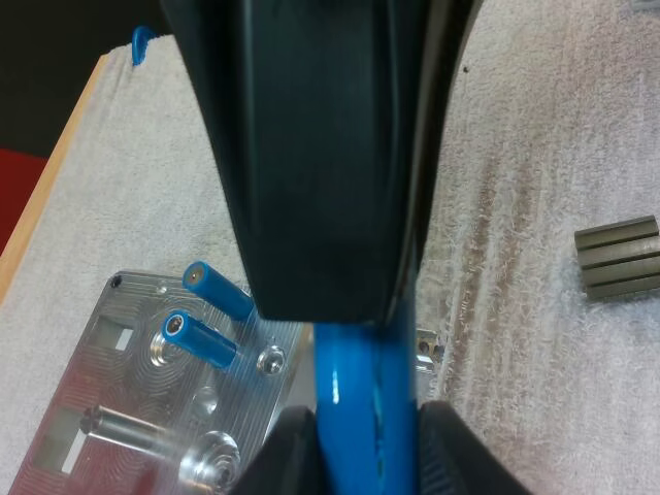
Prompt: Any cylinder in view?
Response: yes

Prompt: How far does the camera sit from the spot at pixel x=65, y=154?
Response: about 69.6 centimeters

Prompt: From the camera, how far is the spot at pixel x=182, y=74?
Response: about 66.0 centimeters

